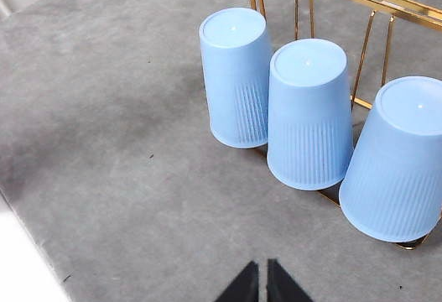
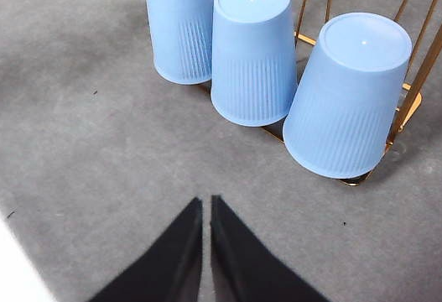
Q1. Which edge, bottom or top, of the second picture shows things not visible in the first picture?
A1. bottom

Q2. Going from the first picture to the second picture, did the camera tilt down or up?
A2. down

